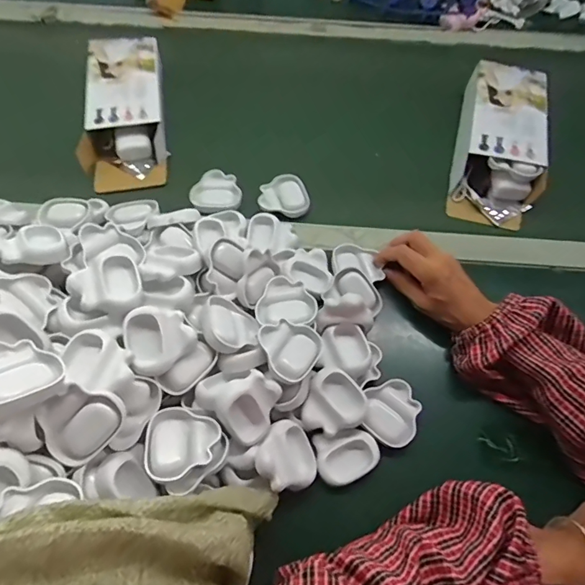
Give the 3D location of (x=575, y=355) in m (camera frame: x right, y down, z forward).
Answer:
(0.271, 0.060, 0.415)

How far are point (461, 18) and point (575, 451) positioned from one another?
73.0 centimetres

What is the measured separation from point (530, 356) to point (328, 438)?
210mm

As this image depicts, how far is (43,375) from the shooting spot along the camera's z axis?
0.333m

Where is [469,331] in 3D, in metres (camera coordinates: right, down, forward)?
(0.182, 0.041, 0.447)

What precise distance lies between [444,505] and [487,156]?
1.332 feet

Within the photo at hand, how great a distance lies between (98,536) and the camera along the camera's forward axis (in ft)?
0.861

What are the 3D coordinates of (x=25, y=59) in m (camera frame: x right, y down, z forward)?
(-0.471, -0.411, 0.768)

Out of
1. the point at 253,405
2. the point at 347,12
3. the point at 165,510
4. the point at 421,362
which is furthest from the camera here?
the point at 347,12

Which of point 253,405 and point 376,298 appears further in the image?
point 376,298

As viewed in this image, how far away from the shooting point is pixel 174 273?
433 millimetres

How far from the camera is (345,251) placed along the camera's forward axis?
1.716 ft

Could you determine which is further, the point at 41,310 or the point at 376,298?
the point at 376,298

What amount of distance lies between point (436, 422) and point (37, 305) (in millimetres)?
581

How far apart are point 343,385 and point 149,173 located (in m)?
0.389

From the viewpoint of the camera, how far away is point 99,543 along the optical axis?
10.38 inches

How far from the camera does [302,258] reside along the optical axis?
508 millimetres

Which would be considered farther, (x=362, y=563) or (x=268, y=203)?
(x=268, y=203)

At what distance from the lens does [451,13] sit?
781 millimetres

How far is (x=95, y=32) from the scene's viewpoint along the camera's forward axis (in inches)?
30.07

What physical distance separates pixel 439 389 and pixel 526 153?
1.161ft

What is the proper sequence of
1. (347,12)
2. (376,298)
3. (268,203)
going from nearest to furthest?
(376,298) < (268,203) < (347,12)

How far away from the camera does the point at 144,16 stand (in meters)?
0.762
